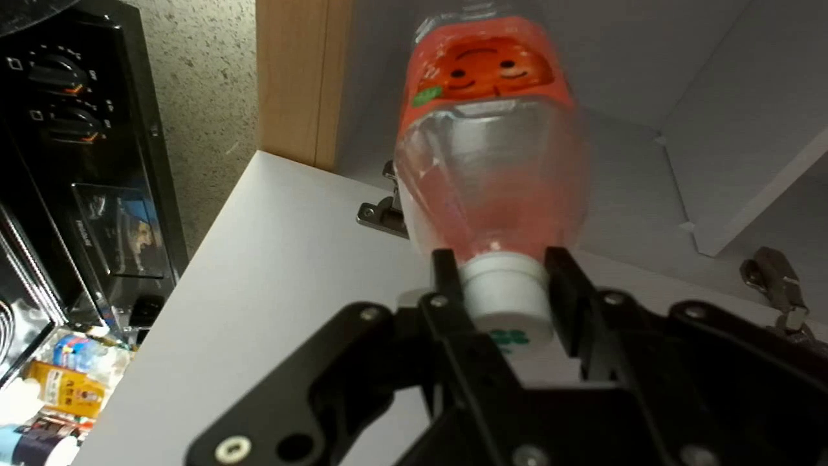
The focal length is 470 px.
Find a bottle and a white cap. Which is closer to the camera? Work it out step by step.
Bottle: at (490, 153), depth ≈ 17.9 cm
White cap: at (504, 279), depth ≈ 15.1 cm
Compare the depths: 15.1 < 17.9
Closer to the camera: white cap
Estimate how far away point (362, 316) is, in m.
0.116
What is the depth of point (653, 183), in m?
0.544
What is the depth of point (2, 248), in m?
0.868
